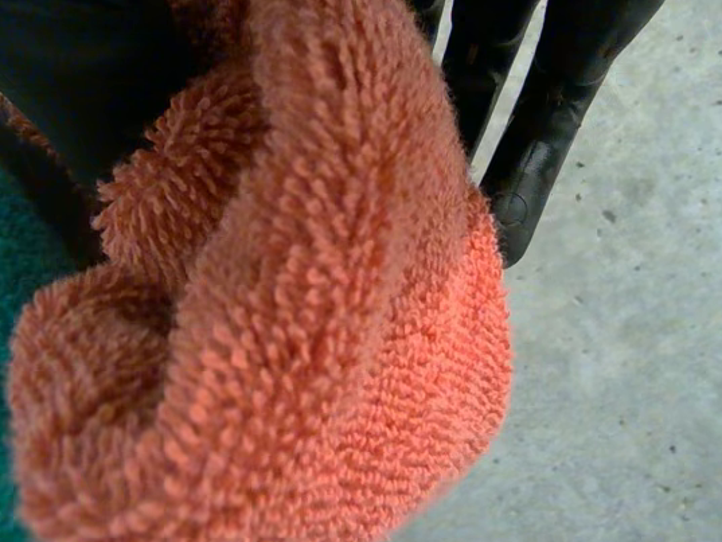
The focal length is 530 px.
> Distance of the point at (674, 288) from the lens?
49 cm.
> Distance of the point at (686, 171) from the lens?
47 cm.
> Distance of the point at (628, 73) from the lens?
47 cm.
> Distance of the point at (682, 250) from the lens?
48 cm.
